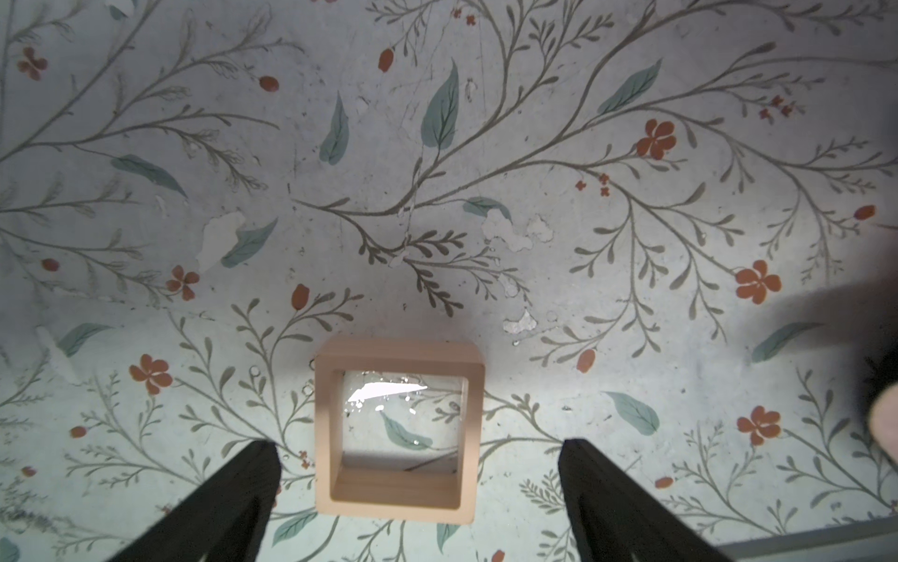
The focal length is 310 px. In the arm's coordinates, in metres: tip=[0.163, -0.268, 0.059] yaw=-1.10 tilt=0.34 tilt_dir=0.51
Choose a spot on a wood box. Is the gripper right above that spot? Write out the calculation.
Wood box: pixel (396, 431)
Going straight down, the gripper lands at: (429, 379)
Offset right in the image ≈ -0.016 m
Offset up in the image ≈ -0.024 m
Image right, in the arm's axes = (cos(yaw), sin(yaw)) = (cos(-1.10), sin(-1.10)) = (0.454, -0.891)
Image up, in the arm's axes = (-sin(yaw), cos(yaw)) = (0.891, 0.454)
Move = offset right * image right + offset up * image up = -0.016 * (0.454, -0.891) + (-0.024) * (0.891, 0.454) = (-0.029, 0.003) m
New position = tip + move = (0.163, -0.268) + (-0.029, 0.003) = (0.134, -0.265) m
Distance to move = sqrt((-0.029)^2 + 0.003^2) = 0.029 m
Lined up (within 0.02 m)? 0.029 >= 0.02, so no
